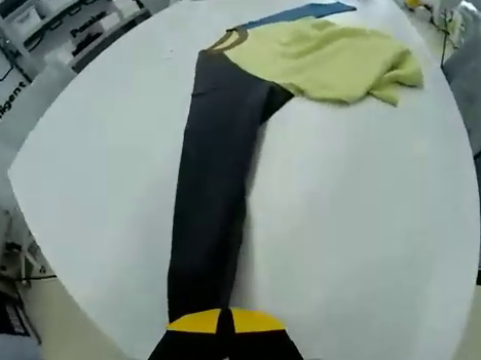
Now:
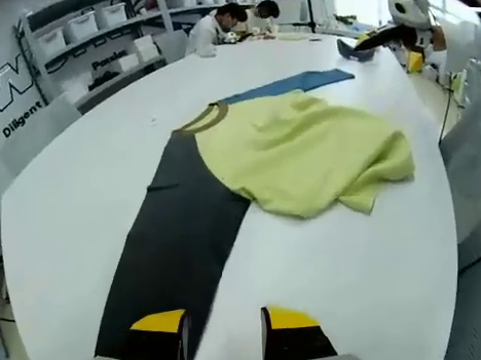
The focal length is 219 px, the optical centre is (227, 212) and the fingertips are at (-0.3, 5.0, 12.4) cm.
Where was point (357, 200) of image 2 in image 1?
[385, 93]
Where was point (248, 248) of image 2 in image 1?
[297, 133]
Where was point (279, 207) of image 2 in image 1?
[324, 96]
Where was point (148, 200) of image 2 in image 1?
[195, 103]
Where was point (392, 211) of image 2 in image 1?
[412, 108]
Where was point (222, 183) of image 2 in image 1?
[269, 81]
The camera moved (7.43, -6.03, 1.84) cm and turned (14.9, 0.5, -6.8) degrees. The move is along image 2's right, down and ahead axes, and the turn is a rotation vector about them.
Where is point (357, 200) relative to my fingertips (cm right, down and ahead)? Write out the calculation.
Match in image 1: (385, 93)
Lens distortion: too large to triangulate
Estimated depth ≈ 21.5 cm
Right of the camera ≈ 14.7 cm
Down from the camera ≈ -1.3 cm
Offset = (right, down, depth) - fingertips = (14.7, -1.3, 21.5) - (-0.3, 5.0, 12.4) = (15.0, -6.3, 9.1) cm
Between the fingers? no
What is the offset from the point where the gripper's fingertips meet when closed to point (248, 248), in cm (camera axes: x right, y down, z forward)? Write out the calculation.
Match in image 1: (297, 133)
Lens distortion: too large to triangulate
Estimated depth ≈ 21.1 cm
Right of the camera ≈ 2.1 cm
Down from the camera ≈ 3.6 cm
Offset = (right, down, depth) - fingertips = (2.1, 3.6, 21.1) - (-0.3, 5.0, 12.4) = (2.4, -1.4, 8.7) cm
Between the fingers? no
